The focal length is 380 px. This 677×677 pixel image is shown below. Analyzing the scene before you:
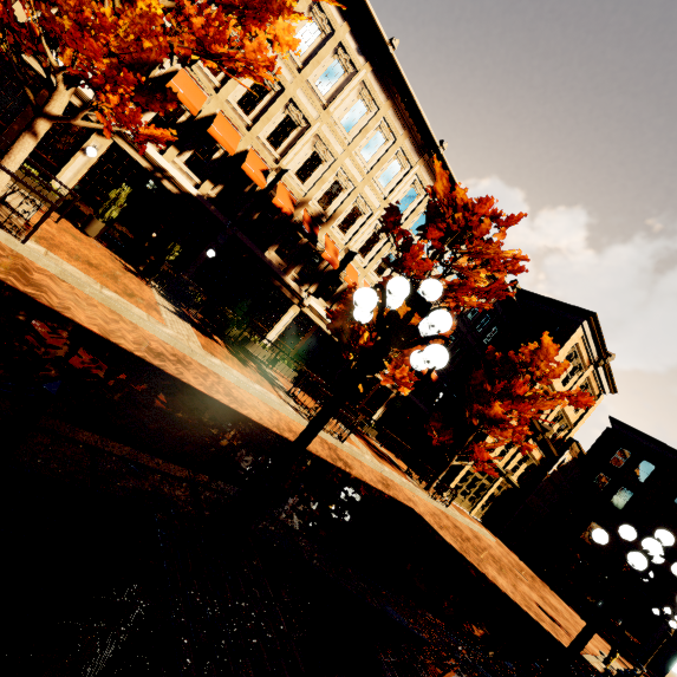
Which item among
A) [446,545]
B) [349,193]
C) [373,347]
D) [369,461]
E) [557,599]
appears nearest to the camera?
[373,347]

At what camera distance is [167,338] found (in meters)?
9.27

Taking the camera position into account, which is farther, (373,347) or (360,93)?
(360,93)

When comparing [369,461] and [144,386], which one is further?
[369,461]

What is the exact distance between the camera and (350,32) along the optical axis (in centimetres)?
1491

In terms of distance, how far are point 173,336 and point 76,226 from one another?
7341 millimetres

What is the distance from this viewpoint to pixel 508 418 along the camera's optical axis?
19228 mm

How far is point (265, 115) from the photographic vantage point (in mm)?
14417

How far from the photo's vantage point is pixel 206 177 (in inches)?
566

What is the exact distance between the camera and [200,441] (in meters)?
6.09

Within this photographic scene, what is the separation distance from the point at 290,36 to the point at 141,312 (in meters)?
7.85

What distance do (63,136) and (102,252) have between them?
3879 mm

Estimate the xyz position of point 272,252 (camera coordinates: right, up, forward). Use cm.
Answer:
(-298, 388, 1687)

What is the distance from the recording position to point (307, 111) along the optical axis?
15181mm

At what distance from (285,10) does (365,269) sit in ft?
41.4

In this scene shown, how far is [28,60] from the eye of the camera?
10557mm

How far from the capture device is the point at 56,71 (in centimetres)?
682

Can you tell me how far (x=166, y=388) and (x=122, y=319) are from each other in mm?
2570

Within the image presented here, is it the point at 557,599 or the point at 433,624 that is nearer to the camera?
the point at 433,624

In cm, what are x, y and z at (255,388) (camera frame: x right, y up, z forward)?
(-256, -154, 1160)

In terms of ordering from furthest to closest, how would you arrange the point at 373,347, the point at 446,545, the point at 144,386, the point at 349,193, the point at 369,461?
the point at 349,193
the point at 369,461
the point at 446,545
the point at 144,386
the point at 373,347

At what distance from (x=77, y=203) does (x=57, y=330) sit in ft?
31.1

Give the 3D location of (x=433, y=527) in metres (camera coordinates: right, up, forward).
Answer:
(3.52, -7.06, 14.36)
